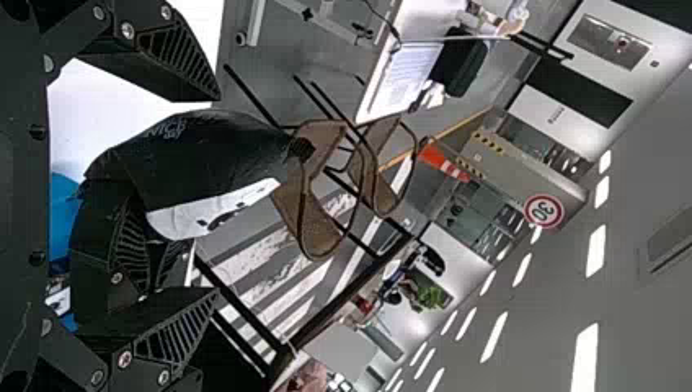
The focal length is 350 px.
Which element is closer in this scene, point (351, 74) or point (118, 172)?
point (118, 172)

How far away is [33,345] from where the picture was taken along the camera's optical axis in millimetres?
85

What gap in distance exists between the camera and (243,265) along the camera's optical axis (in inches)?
109.74

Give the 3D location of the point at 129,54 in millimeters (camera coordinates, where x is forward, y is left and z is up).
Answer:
(136, 84, 54)

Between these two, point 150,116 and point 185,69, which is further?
point 150,116

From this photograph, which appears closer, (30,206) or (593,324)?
(30,206)

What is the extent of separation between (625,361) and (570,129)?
692.0cm

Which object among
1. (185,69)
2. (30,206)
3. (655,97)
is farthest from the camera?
(655,97)

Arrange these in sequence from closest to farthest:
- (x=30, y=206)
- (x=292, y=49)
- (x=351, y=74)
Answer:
(x=30, y=206)
(x=292, y=49)
(x=351, y=74)

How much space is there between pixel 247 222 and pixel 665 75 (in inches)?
349.69

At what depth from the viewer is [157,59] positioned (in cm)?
14.3

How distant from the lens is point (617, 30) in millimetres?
7240

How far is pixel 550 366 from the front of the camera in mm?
3746

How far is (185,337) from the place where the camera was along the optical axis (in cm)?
15.3

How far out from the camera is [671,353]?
97.26 inches

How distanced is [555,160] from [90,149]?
9.602 m

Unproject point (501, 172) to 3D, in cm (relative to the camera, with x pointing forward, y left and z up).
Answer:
(749.1, -330.5, 47.6)

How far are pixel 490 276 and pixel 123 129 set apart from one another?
364.04 inches

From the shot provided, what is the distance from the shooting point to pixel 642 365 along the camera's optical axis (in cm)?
261.1

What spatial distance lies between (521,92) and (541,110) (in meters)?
0.636

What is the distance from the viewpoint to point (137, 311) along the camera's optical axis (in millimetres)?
144

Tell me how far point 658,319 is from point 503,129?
659.3 centimetres

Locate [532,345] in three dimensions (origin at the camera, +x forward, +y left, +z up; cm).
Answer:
(445.5, -237.0, -192.0)
